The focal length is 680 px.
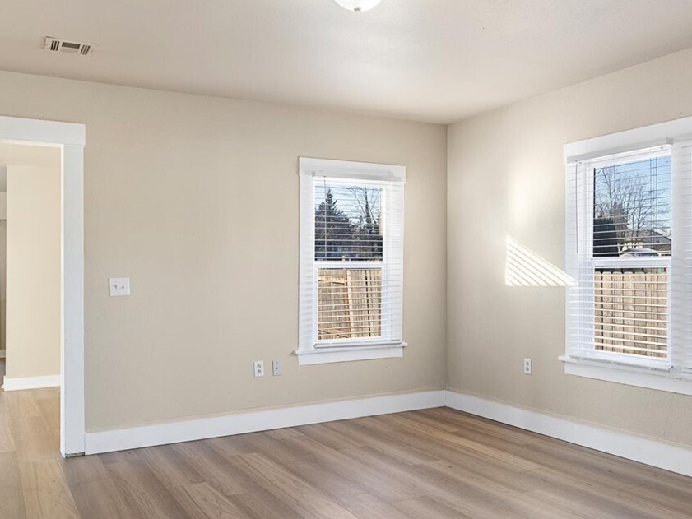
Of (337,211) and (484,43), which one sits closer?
(484,43)

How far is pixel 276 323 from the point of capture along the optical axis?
5452 mm

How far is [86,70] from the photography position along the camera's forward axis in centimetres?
458

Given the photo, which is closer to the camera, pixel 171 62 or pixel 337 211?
pixel 171 62

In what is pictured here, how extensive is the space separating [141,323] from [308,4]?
2.62 m

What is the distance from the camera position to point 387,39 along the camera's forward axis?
12.9 feet

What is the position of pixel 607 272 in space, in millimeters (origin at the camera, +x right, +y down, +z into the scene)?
(1814, 97, 4606)

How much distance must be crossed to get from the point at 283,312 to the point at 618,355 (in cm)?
256

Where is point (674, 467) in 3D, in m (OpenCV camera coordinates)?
(2.02, 1.28, 3.99)

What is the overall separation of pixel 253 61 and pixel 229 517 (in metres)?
2.72

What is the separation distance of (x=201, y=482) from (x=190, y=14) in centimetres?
260

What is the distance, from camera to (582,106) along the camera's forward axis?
15.6 feet

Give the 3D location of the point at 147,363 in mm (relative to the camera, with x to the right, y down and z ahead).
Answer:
(-1424, 766, 4949)

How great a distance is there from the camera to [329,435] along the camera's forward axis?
5110mm

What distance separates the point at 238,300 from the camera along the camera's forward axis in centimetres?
531

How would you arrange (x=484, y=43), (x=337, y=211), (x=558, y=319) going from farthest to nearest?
(x=337, y=211), (x=558, y=319), (x=484, y=43)

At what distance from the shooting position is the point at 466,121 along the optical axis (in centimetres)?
599

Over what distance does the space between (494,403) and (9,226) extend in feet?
18.4

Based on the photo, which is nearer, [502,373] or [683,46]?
[683,46]

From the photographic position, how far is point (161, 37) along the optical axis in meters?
3.94

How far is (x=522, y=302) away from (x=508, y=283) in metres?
0.23

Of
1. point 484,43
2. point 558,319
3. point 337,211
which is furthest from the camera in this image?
point 337,211

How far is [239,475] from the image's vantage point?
13.5 feet
